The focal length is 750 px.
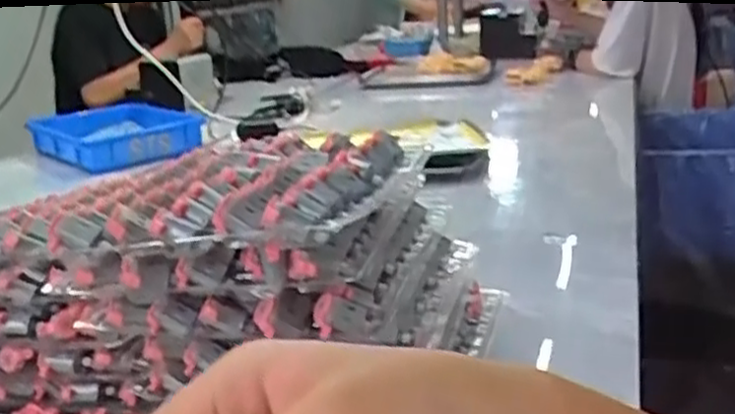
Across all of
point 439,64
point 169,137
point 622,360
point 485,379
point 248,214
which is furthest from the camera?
point 439,64

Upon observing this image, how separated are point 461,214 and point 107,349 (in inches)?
26.95

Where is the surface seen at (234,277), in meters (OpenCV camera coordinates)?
(-0.085, 0.045, 0.483)

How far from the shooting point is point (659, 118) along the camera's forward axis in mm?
1908

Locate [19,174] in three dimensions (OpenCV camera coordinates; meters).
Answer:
(-0.690, -0.063, 1.491)

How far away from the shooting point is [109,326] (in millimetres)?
486

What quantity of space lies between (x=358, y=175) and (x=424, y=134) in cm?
80.5

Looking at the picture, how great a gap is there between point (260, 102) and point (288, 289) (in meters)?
1.421

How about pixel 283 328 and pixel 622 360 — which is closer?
pixel 283 328

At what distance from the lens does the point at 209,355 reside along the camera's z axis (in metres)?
0.485

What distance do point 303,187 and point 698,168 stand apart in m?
1.273

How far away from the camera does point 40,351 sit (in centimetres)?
54.0

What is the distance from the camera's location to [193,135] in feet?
4.792

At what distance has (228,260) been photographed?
18.85 inches

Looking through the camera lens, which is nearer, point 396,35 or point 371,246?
point 371,246

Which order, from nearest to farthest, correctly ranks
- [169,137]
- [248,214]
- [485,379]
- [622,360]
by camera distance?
[485,379]
[248,214]
[622,360]
[169,137]

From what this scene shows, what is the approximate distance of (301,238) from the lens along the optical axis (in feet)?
1.350

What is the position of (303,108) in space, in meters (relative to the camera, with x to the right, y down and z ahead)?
(-0.146, -0.226, 1.732)

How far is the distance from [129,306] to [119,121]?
4.385 feet

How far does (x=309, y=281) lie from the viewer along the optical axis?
44.3 cm

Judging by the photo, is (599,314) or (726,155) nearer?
(599,314)

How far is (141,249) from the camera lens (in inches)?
17.74

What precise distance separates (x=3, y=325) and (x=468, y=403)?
442 mm
